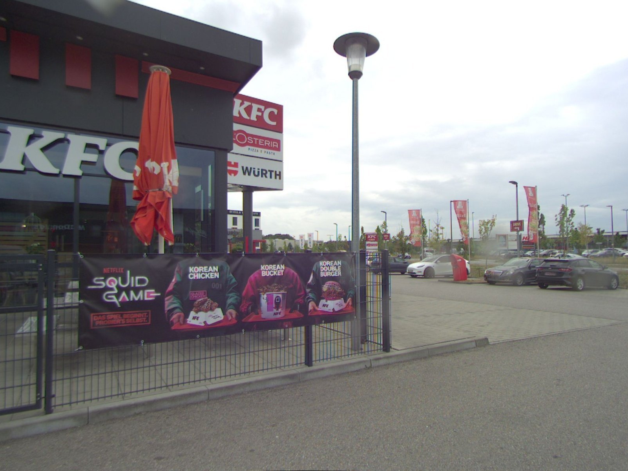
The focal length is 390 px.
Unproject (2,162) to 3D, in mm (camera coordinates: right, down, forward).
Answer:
(-6658, -1495, 8189)

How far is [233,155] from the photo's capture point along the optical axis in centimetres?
4484

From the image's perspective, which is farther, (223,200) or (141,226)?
(223,200)

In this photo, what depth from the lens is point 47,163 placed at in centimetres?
865

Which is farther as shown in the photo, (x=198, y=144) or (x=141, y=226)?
(x=198, y=144)

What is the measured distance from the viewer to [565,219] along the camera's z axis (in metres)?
25.4

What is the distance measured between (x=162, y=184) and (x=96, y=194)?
4.23 m

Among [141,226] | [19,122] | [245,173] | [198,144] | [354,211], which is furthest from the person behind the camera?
[245,173]

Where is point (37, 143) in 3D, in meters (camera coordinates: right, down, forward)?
(-6.14, -1.96, 8.53)

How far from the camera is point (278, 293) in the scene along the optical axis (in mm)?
4239

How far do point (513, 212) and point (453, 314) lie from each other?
18704 mm

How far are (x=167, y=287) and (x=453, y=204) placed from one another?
3545 centimetres

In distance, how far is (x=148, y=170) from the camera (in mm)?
6027

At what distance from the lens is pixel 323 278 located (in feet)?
14.7

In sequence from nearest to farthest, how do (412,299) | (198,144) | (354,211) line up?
1. (354,211)
2. (198,144)
3. (412,299)

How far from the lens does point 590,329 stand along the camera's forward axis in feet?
23.1

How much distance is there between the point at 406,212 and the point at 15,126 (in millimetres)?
38610

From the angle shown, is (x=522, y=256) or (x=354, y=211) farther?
(x=522, y=256)

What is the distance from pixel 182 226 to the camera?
60436 mm

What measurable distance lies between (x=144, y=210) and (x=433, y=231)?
119ft

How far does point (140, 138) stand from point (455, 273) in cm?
1971

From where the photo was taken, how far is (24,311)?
8.15 m

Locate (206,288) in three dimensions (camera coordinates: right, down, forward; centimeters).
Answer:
(-106, 50, 378)
